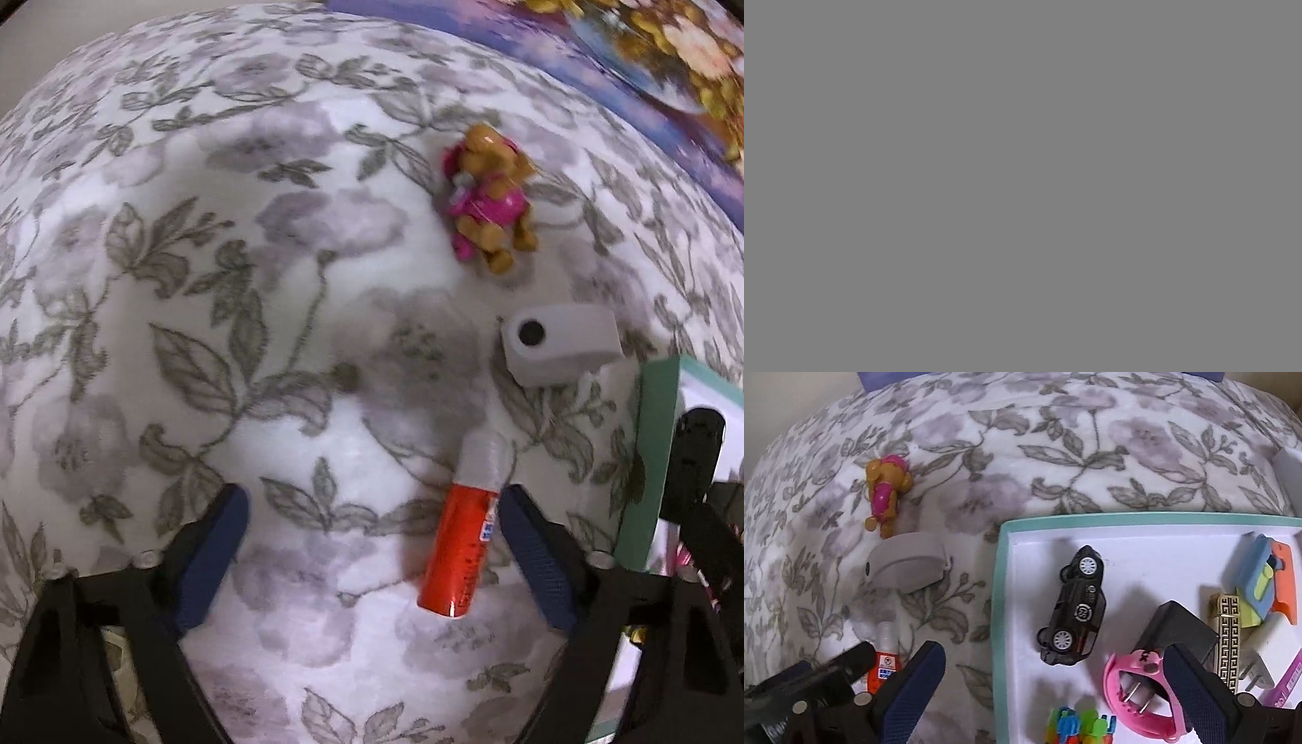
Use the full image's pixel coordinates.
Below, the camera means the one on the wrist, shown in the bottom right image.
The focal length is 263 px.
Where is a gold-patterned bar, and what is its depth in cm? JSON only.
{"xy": [1228, 641], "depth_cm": 14.4}
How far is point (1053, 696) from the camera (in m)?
0.156
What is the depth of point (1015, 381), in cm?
26.2
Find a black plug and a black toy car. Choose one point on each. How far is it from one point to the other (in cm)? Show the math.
Black plug: pixel (1170, 637), depth ≈ 13.6 cm
Black toy car: pixel (1074, 607), depth ≈ 14.4 cm
Offset in the image plane ≈ 5.8 cm
Depth offset = 14.4 - 13.6 = 0.8 cm
Distance = sqrt(offset in the image plane^2 + depth offset^2) = sqrt(5.8^2 + 0.8^2) = 5.9 cm
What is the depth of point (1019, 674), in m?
0.161
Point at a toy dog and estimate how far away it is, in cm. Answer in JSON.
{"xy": [885, 491], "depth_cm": 18.1}
